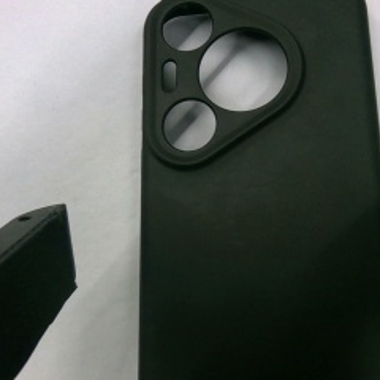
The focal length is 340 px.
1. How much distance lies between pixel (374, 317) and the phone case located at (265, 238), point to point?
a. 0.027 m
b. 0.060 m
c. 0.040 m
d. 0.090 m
c.
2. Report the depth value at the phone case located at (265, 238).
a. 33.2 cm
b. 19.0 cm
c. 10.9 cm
c.
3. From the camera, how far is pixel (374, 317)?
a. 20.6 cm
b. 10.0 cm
b.
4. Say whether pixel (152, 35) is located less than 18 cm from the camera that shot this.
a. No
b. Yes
b.
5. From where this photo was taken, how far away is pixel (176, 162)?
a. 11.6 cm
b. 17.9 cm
a.
